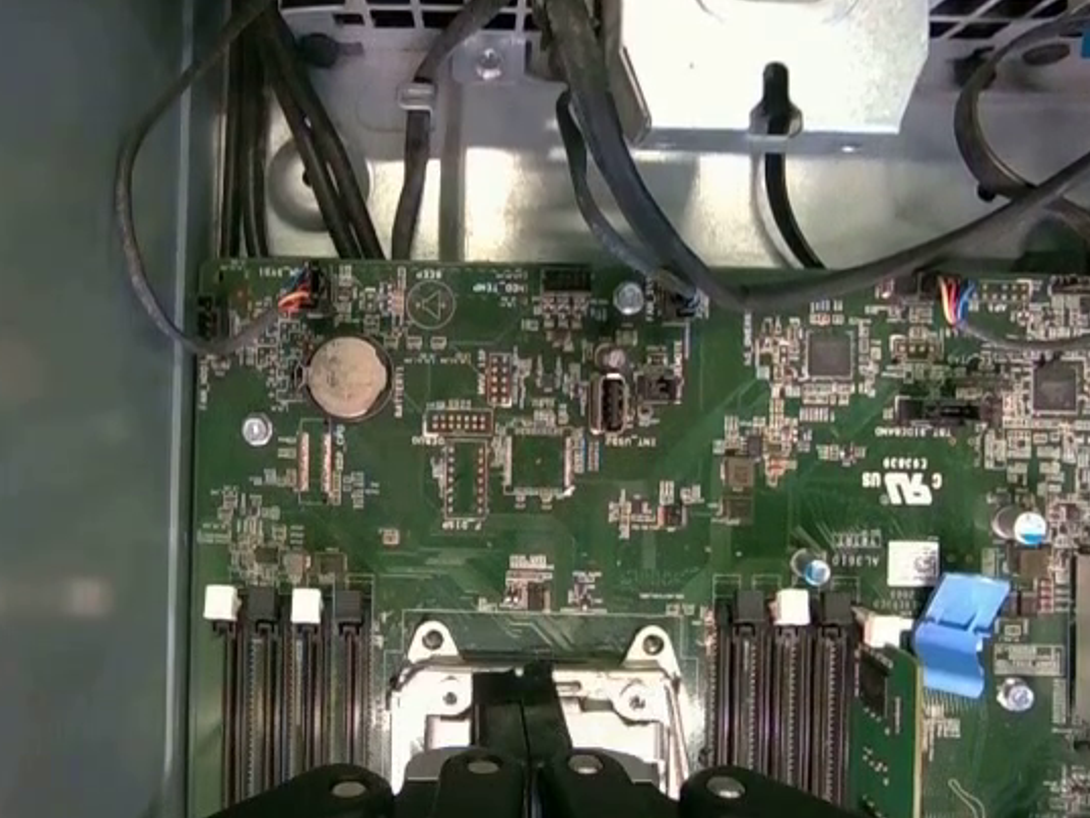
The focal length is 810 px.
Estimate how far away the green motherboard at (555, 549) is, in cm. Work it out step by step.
True span: about 22.5 cm
Edge pixels: (194, 537), (1072, 568)
Apparent span = sqrt((1072 - 194)^2 + (568 - 537)^2) = 879 px
Distance = focal length * true span / apparent span = 810 * 22.5 / 879 = 20.7 cm
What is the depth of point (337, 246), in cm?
21.8
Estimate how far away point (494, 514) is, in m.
0.206
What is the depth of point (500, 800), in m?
0.097
